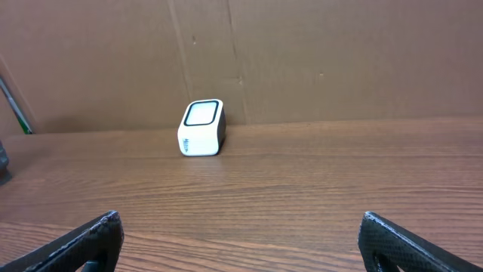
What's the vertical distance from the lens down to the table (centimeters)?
25.7
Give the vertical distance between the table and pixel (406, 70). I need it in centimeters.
10.8
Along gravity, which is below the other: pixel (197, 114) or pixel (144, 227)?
pixel (144, 227)
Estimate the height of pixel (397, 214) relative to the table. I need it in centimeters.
0.0
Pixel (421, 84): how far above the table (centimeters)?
7.7
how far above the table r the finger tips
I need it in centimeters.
18.5
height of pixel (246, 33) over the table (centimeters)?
22.6
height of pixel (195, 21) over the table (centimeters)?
26.7
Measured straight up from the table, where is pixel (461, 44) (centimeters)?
15.0
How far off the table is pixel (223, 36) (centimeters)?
22.5
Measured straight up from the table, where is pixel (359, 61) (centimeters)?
13.7
